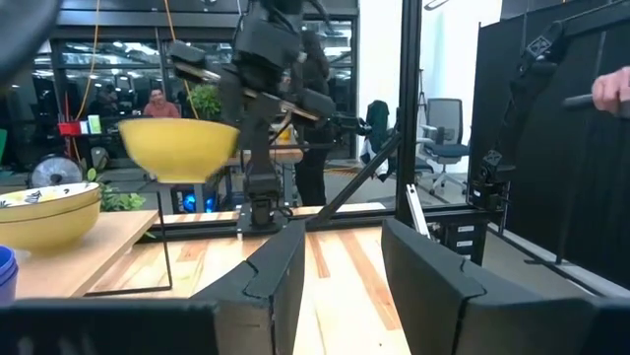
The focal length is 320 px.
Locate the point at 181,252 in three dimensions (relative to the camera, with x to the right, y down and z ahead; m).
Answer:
(-0.308, 0.163, 0.722)

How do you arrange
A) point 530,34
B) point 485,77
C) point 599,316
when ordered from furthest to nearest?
1. point 485,77
2. point 530,34
3. point 599,316

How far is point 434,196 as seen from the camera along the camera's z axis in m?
3.502

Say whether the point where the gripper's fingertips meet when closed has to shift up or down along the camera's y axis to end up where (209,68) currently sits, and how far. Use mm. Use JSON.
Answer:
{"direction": "up", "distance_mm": 144}

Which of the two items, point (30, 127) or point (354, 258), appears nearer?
point (354, 258)

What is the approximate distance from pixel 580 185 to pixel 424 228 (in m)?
2.169

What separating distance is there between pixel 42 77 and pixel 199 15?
7.120ft

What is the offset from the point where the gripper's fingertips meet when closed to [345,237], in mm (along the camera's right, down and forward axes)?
(59, 120, 683)

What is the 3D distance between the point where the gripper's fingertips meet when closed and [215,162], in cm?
26.8

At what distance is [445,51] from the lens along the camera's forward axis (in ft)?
12.606

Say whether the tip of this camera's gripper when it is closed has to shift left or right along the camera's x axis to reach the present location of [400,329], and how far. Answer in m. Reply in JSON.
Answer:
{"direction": "right", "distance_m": 0.112}

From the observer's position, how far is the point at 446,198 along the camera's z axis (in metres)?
3.447

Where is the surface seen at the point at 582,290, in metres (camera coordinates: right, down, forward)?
(1.746, 0.720, 2.077)

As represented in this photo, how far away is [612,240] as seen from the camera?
6.690ft

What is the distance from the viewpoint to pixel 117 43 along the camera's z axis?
166.36 inches

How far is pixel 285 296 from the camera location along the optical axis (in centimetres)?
7.1

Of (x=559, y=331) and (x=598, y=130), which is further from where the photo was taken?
(x=598, y=130)

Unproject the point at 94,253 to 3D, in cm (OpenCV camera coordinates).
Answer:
(-27.5, 9.0, 39.0)

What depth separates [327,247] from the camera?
29.08 inches

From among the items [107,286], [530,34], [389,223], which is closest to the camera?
[389,223]

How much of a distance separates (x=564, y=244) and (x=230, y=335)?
302.4 cm

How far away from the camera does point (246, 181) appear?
743 mm

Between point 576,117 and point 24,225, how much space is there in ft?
9.414

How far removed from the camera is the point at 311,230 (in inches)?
32.53

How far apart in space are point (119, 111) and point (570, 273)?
5.225m

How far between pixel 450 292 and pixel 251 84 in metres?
0.337
